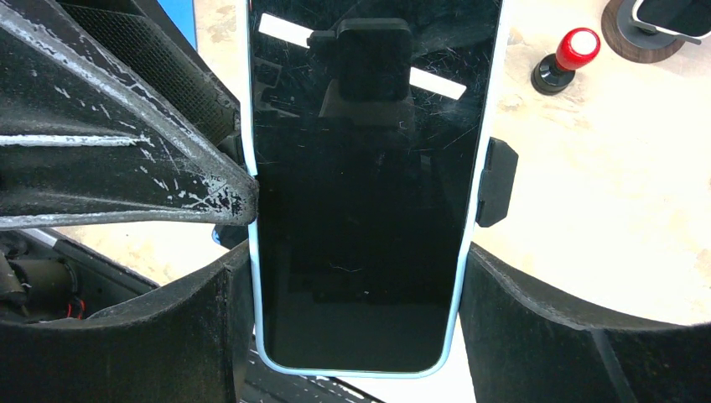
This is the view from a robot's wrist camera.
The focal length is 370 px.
hey, could you tell me where the phone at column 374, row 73 is compared to the gripper's fingertips? i'd like x, y, z in mm, with the camera's axes being x right, y down, z forward.
(5, -53, -46)
camera frame (x right, y down, z forward): where is the red-topped knob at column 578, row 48 relative to the fingertip point, in mm?
(206, -166, 191)
